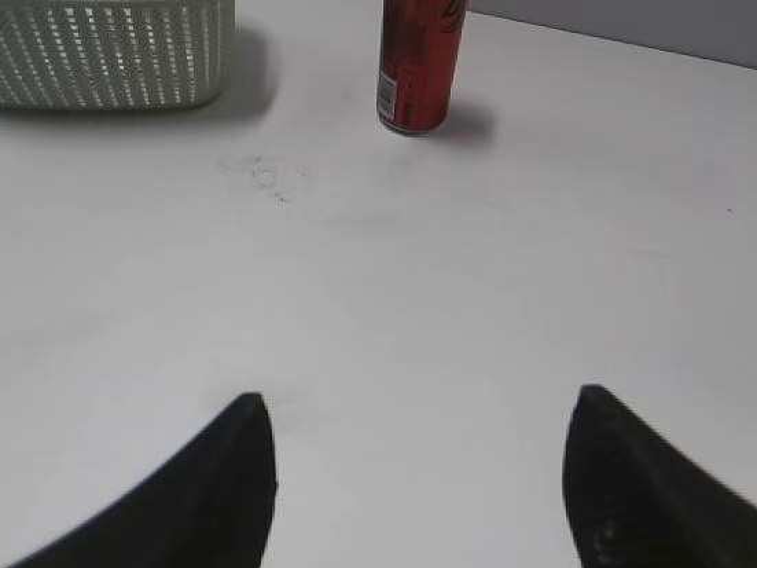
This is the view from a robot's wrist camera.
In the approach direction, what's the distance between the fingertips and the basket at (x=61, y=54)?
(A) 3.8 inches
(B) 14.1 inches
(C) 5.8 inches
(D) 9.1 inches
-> (B) 14.1 inches
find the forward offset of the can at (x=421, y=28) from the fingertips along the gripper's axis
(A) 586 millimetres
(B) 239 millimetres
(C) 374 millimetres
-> (C) 374 millimetres
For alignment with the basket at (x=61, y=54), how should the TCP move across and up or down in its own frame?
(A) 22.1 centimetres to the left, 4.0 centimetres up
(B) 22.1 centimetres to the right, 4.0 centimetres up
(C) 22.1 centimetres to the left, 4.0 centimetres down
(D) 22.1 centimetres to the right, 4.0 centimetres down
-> (A) 22.1 centimetres to the left, 4.0 centimetres up
